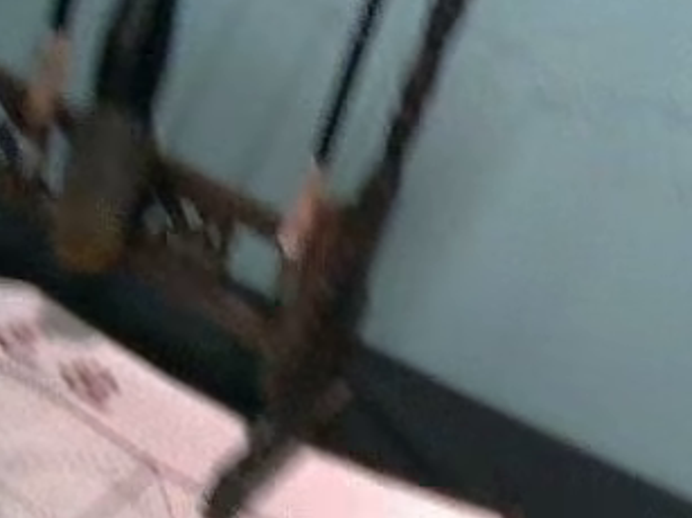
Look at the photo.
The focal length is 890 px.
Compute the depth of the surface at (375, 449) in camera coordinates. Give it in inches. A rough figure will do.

16

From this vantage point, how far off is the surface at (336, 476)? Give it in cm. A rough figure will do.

39

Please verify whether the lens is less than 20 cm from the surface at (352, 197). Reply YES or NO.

NO

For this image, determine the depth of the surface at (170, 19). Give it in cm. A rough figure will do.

34

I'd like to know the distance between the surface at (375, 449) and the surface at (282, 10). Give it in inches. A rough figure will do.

9

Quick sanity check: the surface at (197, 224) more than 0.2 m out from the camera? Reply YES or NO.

YES

